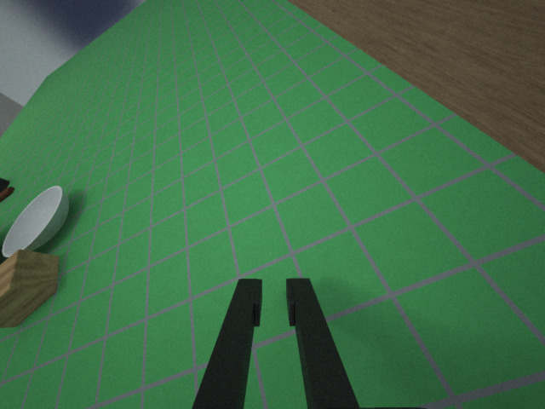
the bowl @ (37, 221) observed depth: 27 centimetres
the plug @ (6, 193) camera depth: 37 centimetres
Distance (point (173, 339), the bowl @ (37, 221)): 29 centimetres
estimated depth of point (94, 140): 34 centimetres
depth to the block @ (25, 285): 18 centimetres
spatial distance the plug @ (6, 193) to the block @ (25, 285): 35 centimetres
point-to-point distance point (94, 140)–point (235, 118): 30 centimetres
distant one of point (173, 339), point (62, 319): point (62, 319)
